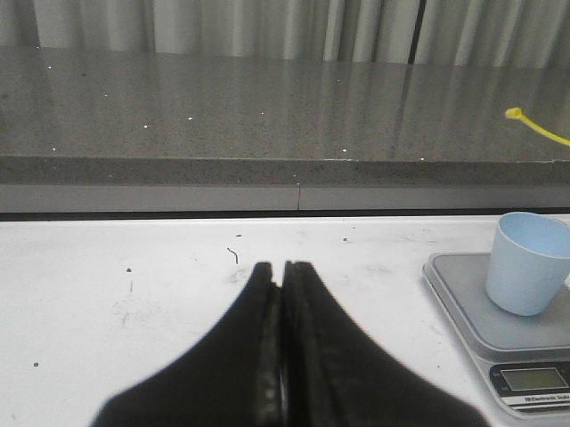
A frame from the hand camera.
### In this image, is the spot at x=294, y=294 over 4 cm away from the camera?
yes

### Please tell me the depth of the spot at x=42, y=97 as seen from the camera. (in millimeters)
742 mm

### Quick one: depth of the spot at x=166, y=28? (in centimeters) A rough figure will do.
99 cm

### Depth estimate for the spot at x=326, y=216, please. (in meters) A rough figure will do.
0.65 m

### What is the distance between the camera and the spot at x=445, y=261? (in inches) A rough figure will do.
20 in

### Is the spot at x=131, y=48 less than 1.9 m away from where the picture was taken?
yes

